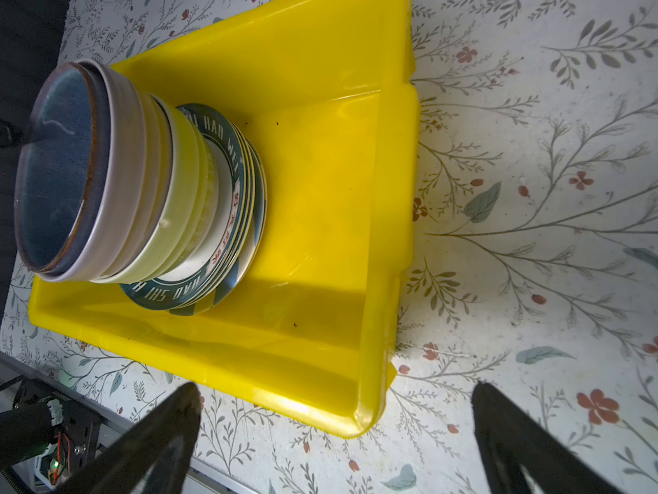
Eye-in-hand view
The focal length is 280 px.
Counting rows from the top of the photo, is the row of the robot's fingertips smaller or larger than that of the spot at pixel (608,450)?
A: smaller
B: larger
A
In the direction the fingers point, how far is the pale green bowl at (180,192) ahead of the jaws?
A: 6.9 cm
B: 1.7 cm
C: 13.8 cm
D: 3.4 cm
C
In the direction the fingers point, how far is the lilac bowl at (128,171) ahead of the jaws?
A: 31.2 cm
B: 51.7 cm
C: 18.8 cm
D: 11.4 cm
D
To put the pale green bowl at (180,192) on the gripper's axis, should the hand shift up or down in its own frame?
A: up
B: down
A
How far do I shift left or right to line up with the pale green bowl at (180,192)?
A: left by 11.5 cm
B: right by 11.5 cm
A
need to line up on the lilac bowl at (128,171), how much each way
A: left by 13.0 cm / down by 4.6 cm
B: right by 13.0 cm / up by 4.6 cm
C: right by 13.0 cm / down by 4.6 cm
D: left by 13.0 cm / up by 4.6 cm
D
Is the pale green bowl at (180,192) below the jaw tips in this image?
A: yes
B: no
B
